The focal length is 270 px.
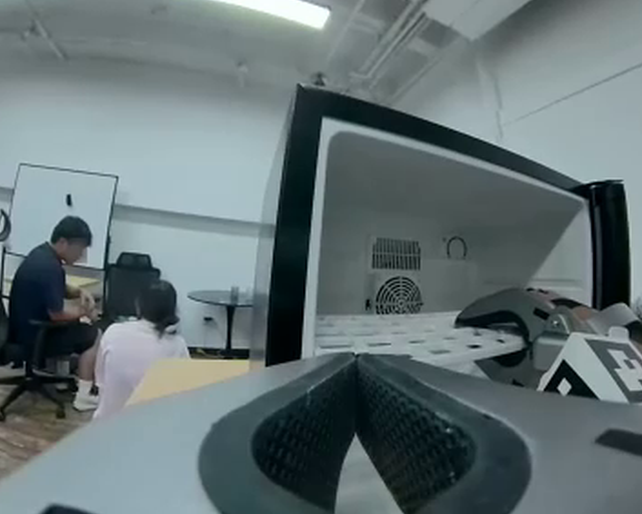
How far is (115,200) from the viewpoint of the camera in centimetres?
244.4

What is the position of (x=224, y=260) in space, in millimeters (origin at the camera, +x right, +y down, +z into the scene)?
(-1007, 50, 2841)

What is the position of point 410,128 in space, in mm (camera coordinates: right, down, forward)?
(69, -100, 191)

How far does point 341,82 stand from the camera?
8.829 ft

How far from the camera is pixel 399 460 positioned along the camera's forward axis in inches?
3.26

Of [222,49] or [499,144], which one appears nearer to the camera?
[499,144]

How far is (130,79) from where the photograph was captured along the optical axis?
2361mm

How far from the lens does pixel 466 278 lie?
17.93 inches

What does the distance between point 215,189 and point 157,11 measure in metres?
1.93

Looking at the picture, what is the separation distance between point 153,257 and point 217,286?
0.71 meters

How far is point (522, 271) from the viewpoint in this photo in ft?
1.21

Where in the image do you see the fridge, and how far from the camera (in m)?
(311, 231), 0.170 m

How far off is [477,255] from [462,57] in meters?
2.45

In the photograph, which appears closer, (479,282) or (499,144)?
(479,282)

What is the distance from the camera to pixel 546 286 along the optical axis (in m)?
0.33

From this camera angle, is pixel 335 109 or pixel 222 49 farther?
pixel 222 49

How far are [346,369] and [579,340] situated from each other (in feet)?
0.46

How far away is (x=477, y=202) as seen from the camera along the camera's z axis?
0.30m
